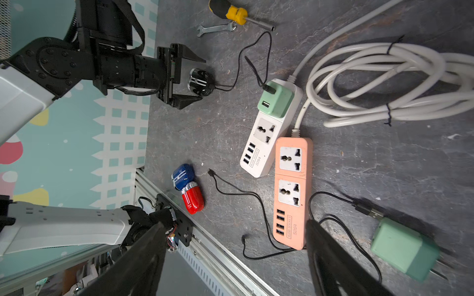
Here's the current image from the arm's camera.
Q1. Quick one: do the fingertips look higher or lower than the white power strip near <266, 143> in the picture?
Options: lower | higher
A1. lower

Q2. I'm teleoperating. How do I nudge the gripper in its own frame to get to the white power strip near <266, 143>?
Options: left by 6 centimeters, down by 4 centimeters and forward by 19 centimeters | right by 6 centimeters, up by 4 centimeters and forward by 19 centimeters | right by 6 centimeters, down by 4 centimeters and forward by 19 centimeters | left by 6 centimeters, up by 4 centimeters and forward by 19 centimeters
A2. right by 6 centimeters, down by 4 centimeters and forward by 19 centimeters

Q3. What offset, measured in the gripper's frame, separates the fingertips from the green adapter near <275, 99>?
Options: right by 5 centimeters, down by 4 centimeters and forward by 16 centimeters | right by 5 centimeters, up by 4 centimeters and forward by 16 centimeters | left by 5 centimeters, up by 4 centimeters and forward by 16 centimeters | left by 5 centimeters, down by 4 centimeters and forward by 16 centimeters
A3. right by 5 centimeters, up by 4 centimeters and forward by 16 centimeters

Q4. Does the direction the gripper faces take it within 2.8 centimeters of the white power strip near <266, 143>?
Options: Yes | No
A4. No

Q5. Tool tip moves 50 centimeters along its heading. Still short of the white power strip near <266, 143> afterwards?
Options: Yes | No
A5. No

